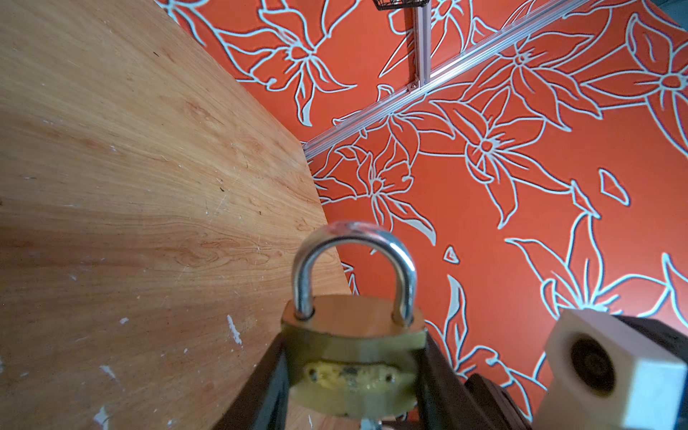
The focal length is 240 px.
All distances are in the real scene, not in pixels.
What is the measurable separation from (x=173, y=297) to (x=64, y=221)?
0.261 ft

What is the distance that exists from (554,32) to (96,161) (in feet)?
3.125

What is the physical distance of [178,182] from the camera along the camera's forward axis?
23.9 centimetres

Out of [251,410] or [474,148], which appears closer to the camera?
[251,410]

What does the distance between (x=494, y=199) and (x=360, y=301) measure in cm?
62.2

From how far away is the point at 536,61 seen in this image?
637 mm

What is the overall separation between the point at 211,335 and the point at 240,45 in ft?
1.500

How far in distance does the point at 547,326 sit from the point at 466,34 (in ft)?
2.218

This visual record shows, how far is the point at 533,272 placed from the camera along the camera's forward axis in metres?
0.543

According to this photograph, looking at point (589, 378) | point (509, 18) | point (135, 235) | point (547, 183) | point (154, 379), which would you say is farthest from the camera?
point (509, 18)

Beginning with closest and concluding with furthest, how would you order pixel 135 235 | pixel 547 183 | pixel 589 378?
pixel 589 378 → pixel 135 235 → pixel 547 183

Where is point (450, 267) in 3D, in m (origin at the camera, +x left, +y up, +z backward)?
(-0.250, -0.141, -0.598)

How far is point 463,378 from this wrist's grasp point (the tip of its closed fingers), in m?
0.607

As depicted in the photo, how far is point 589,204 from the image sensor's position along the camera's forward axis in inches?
21.17

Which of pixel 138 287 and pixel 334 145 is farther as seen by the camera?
pixel 334 145

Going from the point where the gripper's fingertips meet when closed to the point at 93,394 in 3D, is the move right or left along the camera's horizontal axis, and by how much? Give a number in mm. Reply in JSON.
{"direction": "left", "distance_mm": 137}

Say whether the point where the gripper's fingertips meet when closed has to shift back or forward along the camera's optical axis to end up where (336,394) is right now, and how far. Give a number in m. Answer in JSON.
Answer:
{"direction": "back", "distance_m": 0.019}

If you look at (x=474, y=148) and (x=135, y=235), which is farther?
(x=474, y=148)

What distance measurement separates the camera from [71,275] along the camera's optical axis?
0.140 meters

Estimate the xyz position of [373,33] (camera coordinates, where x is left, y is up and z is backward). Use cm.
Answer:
(-5.0, 35.1, -52.2)

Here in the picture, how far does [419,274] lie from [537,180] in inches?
13.90

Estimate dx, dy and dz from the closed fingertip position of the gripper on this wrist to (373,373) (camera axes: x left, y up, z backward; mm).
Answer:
(-8, 3, 20)

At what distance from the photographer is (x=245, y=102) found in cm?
46.6

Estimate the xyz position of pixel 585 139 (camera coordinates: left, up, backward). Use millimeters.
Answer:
(-555, 147, -567)

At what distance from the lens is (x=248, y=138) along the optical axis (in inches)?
16.39

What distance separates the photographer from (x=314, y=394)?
0.077m

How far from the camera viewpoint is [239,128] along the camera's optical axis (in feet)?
1.314
